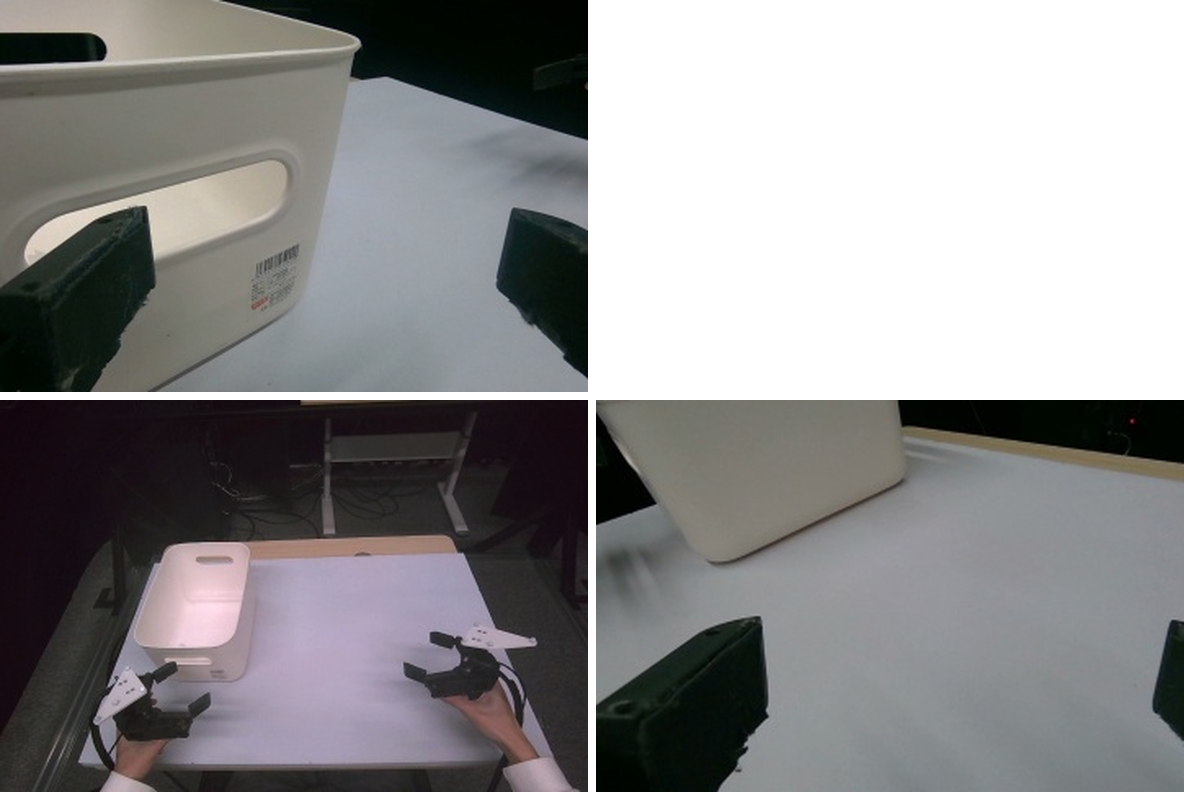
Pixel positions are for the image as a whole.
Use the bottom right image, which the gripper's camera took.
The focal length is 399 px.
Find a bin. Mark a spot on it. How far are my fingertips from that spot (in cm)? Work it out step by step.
Where the fingertips would meet: at (950, 630), depth ≈ 11.2 cm
Bin: at (759, 454), depth ≈ 33.4 cm
Forward = object depth − fingertip depth = 33.4 − 11.2 = 22.2 cm
Right of the fingertips ≈ -14.3 cm
Down from the fingertips ≈ -13.2 cm
Distance = √(forward² + right² + down²) = √(22.2² + (-14.3)² + (-13.2)²) = 29.5 cm
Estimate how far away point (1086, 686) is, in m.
0.198
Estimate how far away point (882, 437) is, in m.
0.404
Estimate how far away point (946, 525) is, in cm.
35.2
